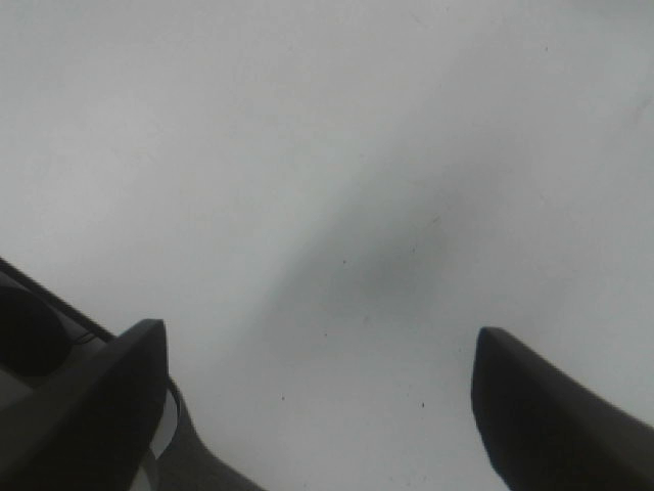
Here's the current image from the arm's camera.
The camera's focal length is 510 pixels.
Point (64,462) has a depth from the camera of 7.3 cm.
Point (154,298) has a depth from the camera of 28.0 cm.
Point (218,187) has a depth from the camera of 28.1 cm.
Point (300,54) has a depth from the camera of 28.2 cm.
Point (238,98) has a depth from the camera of 27.9 cm.
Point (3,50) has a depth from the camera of 26.6 cm.
